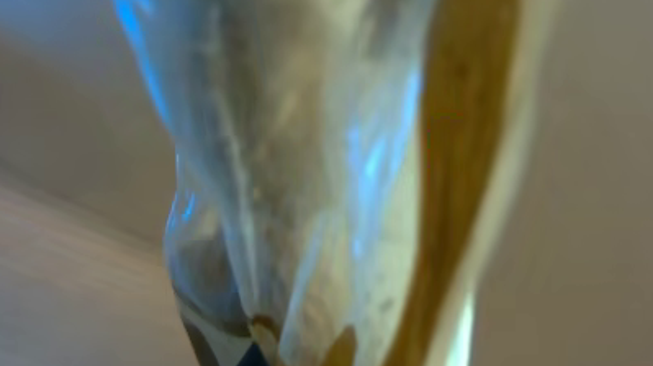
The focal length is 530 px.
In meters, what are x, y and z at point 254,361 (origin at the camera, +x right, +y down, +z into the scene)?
(-0.011, 0.026, 0.080)

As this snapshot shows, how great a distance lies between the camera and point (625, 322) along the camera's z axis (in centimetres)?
51.6

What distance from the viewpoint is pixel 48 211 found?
1.379 feet

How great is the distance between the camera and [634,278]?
18.19 inches

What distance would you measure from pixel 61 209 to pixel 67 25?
0.562 feet

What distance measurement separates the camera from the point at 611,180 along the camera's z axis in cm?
37.7

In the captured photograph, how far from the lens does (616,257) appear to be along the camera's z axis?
0.442m

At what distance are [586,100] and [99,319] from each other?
0.379 m

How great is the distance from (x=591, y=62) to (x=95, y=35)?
297 millimetres

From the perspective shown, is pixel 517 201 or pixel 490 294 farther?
pixel 490 294

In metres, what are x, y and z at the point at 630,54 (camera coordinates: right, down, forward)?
(0.182, -0.077, 0.304)

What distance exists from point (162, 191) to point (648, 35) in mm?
344

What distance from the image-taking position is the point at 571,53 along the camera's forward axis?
0.307 meters

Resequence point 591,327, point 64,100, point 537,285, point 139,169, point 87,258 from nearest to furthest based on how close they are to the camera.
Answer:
point 64,100 < point 139,169 < point 87,258 < point 537,285 < point 591,327

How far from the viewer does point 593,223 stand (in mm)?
412

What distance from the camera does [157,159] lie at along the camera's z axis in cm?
38.7

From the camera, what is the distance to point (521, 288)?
1.573 feet

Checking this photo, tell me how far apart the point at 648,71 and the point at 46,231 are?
0.433 metres

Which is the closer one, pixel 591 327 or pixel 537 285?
pixel 537 285

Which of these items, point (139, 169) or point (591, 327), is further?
point (591, 327)

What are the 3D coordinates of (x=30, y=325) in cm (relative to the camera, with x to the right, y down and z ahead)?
(-20.0, 9.7, 37.2)

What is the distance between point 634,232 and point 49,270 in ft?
1.485

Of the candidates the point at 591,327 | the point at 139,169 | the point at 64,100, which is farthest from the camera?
the point at 591,327
